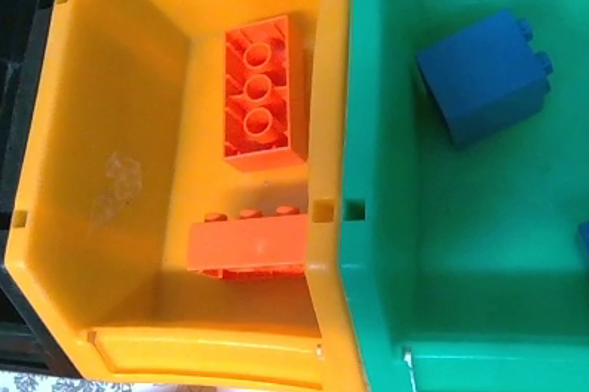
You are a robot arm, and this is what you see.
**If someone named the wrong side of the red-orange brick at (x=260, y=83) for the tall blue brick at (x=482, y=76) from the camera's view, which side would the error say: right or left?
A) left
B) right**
A

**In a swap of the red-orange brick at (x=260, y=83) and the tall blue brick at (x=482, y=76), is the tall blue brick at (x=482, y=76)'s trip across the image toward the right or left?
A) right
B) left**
B

